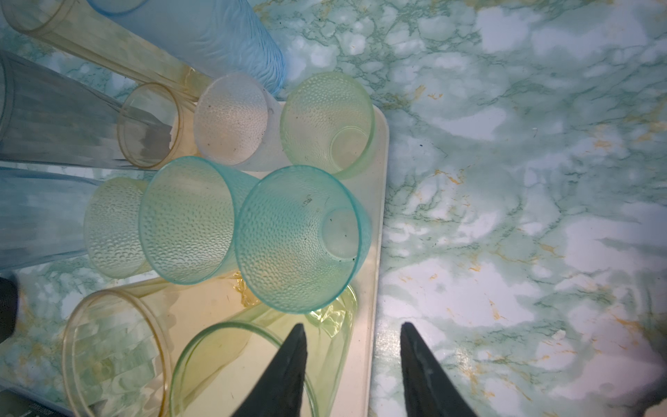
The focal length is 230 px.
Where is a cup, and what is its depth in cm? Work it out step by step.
Position in the image: (327, 119)
Edges: (280, 125), (374, 125)
Span in the image = 374 − 280 = 94 px
Physical span ≈ 7.1 cm
Distance from the camera = focal length × physical span / span in the image = 230 × 7.1 / 94 = 17.4 cm
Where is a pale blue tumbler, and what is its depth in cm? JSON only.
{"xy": [214, 33], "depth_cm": 17.4}
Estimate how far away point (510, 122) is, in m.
0.22
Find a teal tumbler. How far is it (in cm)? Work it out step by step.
Position in the image: (195, 193)
Edges: (176, 283), (207, 160)
Span in the image = √((207 − 176)² + (283 − 160)²) = 127 px
Physical span ≈ 7.9 cm
Distance from the camera = focal length × physical span / span in the image = 230 × 7.9 / 127 = 14.3 cm
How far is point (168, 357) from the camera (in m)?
0.12
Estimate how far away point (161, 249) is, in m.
0.16
